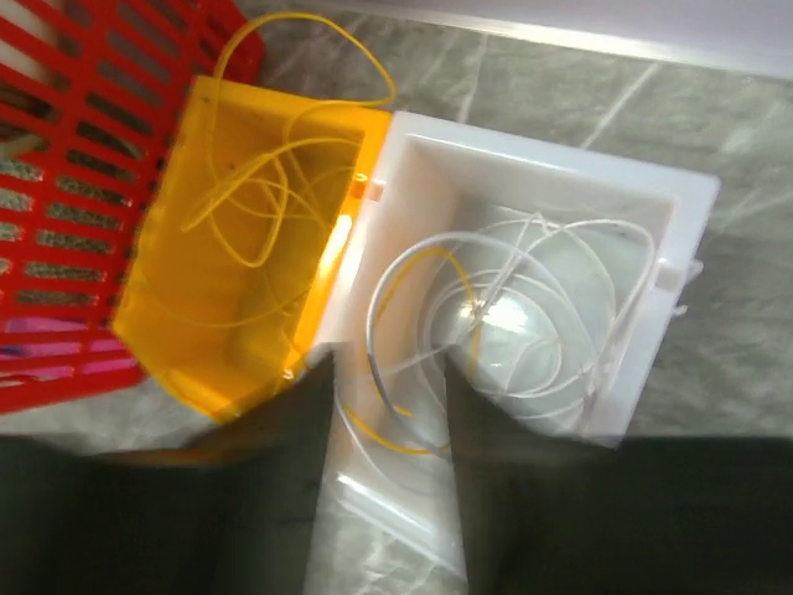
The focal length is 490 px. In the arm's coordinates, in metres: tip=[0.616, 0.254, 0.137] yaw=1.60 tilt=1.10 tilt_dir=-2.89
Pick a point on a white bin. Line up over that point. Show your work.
White bin: pixel (675, 198)
Going straight down, the gripper lands at: (486, 365)
Gap right in the image ≈ 0.084 m
Gap up in the image ≈ 0.050 m
Image right, in the arm's axes = (cos(yaw), sin(yaw)) = (cos(1.60), sin(1.60)) = (-0.029, 1.000)
Image up, in the arm's axes = (-sin(yaw), cos(yaw)) = (-1.000, -0.029)
Move = gap right × image right + gap up × image up = 0.084 × (-0.029, 1.000) + 0.050 × (-1.000, -0.029) = (-0.052, 0.083) m
Target = tip + move = (0.616, 0.254) + (-0.052, 0.083) = (0.564, 0.337) m
Length of the move = √((-0.052)² + 0.083²) = 0.098 m
Already lined up (within 0.02 m)? 0.098 ≥ 0.02, so no
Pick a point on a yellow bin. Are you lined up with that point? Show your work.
Yellow bin: pixel (161, 322)
Going straight down, the gripper lands at: (486, 365)
Gap right in the image ≈ -0.166 m
Gap up in the image ≈ 0.023 m
Image right, in the arm's axes = (cos(yaw), sin(yaw)) = (cos(1.60), sin(1.60)) = (-0.029, 1.000)
Image up, in the arm's axes = (-sin(yaw), cos(yaw)) = (-1.000, -0.029)
Move = gap right × image right + gap up × image up = -0.166 × (-0.029, 1.000) + 0.023 × (-1.000, -0.029) = (-0.018, -0.167) m
Target = tip + move = (0.616, 0.254) + (-0.018, -0.167) = (0.598, 0.087) m
Length of the move = √((-0.018)² + (-0.167)²) = 0.168 m
Lined up (within 0.02 m)? 0.168 ≥ 0.02, so no
